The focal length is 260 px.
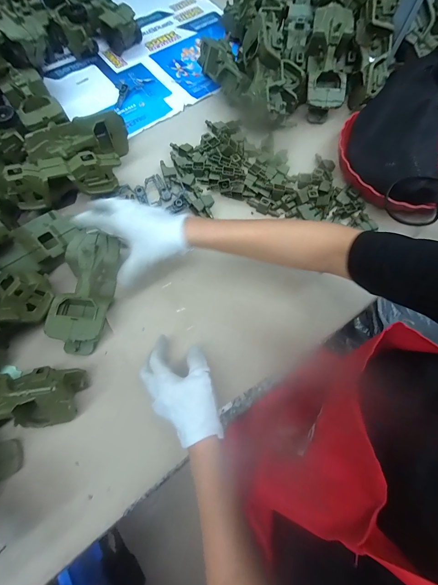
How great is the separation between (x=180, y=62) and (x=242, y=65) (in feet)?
0.649

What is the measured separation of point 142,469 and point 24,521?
0.472ft

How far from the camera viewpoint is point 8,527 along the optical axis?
0.321 metres

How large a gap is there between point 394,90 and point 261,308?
466 mm

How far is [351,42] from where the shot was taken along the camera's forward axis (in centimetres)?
51.3

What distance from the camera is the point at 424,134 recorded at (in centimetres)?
44.6

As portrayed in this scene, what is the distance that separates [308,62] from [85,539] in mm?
894

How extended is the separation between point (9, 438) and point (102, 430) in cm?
12.0

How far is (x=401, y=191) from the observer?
1.542 feet

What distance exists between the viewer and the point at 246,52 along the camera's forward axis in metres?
0.512

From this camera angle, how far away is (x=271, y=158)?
0.527 metres

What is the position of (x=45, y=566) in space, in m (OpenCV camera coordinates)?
(-0.205, 0.323, 0.310)

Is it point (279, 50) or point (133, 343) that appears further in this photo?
point (279, 50)

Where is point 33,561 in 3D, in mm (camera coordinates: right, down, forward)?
(-217, 314, 306)

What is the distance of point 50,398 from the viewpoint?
0.327 metres

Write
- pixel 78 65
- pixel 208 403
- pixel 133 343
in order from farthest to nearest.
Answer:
1. pixel 78 65
2. pixel 133 343
3. pixel 208 403

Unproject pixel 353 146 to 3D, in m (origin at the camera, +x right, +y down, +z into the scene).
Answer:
(0.254, -0.276, 0.493)

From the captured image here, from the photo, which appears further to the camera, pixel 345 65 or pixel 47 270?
pixel 345 65

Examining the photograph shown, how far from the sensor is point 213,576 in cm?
27.4

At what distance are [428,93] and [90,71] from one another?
2.331ft

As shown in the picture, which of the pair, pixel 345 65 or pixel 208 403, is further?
pixel 345 65

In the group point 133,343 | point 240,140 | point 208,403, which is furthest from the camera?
point 240,140

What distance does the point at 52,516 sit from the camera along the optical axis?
325 millimetres
